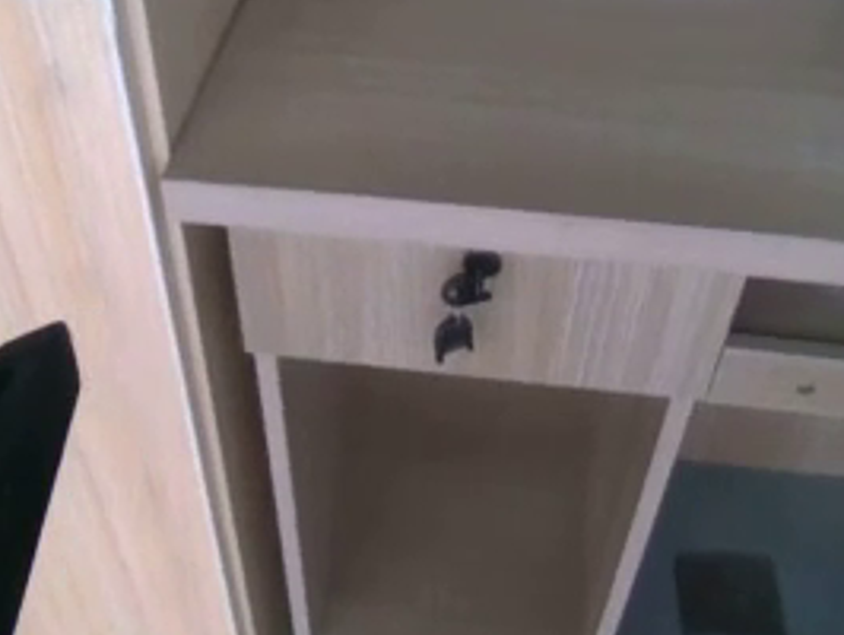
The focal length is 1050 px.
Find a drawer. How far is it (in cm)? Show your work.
Pixel: (585, 325)
Endpoints: (240, 294), (721, 336)
Size in the image = √((721 - 240)² + (336 - 294)²) = 483 px
True size ≈ 28.8 cm
Distance from the camera = focal length · true size / size in the image = 1050 · 28.8 / 483 = 62.6 cm
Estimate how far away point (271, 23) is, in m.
0.67
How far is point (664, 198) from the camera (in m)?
0.56
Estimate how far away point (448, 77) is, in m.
0.63
